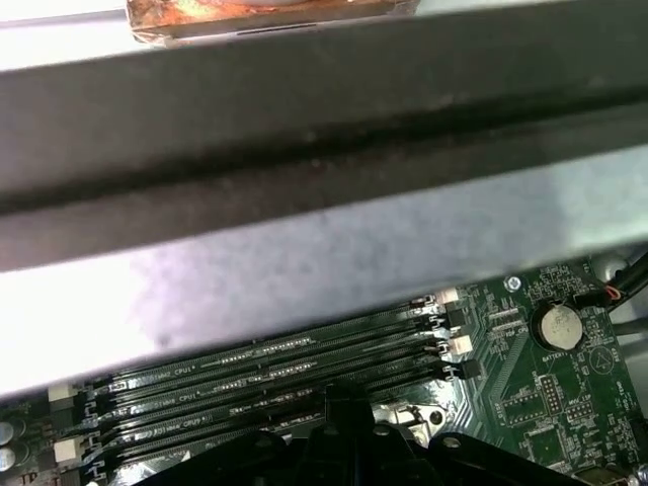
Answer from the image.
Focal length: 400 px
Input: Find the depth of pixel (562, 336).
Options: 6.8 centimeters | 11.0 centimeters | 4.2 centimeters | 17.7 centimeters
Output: 17.7 centimeters
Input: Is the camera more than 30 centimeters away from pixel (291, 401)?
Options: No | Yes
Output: No
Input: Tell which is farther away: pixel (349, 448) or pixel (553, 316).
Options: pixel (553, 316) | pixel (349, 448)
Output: pixel (553, 316)
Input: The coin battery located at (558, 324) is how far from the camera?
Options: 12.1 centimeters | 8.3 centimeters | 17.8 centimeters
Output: 17.8 centimeters
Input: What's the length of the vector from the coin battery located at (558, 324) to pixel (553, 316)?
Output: 0.4 centimeters.
